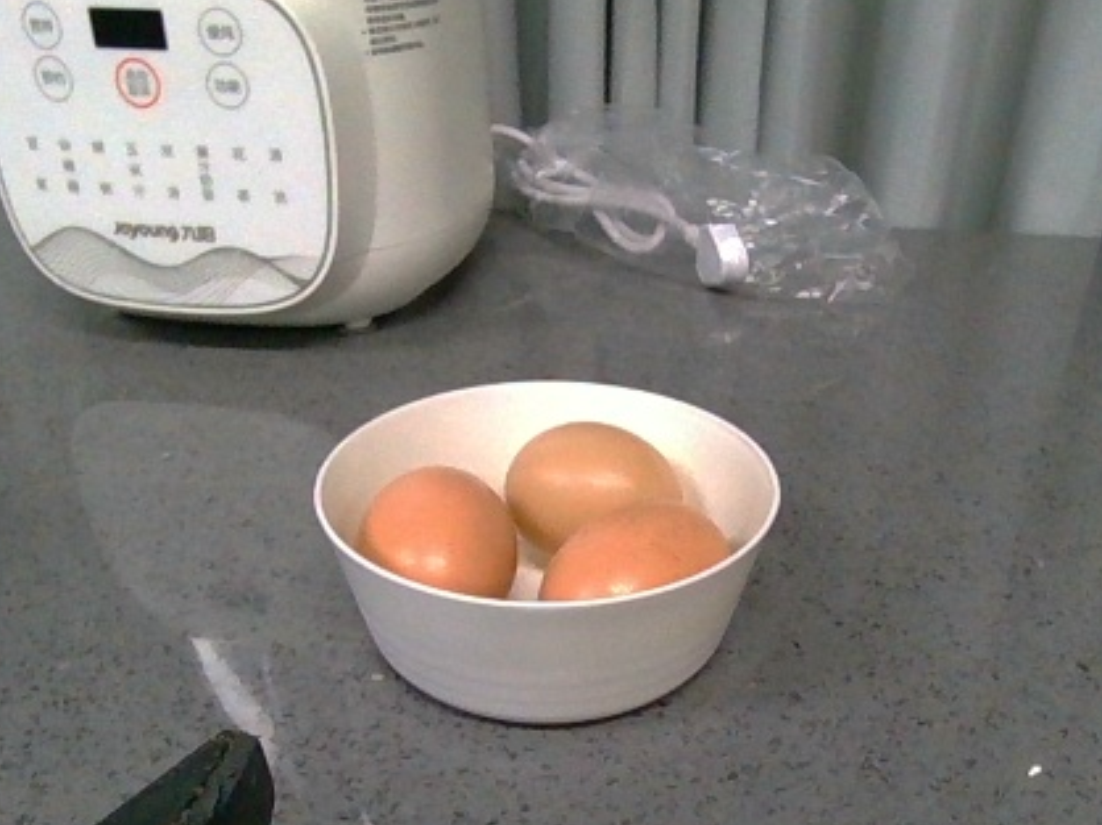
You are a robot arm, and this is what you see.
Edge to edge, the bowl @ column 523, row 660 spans four inches.
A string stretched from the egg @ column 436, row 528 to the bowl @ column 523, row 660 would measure two inches.
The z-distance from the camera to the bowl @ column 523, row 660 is nine inches.
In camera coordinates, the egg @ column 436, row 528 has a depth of ten inches.
